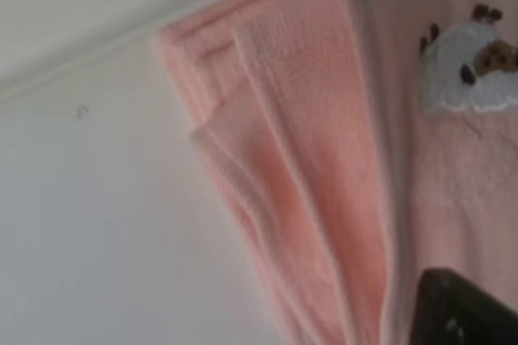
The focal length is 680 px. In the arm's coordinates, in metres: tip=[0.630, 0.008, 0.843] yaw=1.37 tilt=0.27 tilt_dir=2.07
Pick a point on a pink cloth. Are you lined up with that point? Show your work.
Pink cloth: at (356, 188)
Where the gripper would land: (109, 149)
Gap right in the image ~ 0.079 m
Gap up in the image ~ -0.013 m
Image right, in the arm's axes = (cos(yaw), sin(yaw)) = (cos(1.37), sin(1.37)) = (0.199, 0.980)
Image up, in the arm's axes = (-sin(yaw), cos(yaw)) = (-0.980, 0.199)
Move = gap right * image right + gap up * image up = 0.079 * (0.199, 0.980) + (-0.013) * (-0.980, 0.199) = (0.028, 0.075) m
Target = tip + move = (0.630, 0.008) + (0.028, 0.075) = (0.658, 0.083) m
Length of the move = sqrt(0.028**2 + 0.075**2) = 0.080 m
Lined up (within 0.02 m)? 0.080 >= 0.02, so no
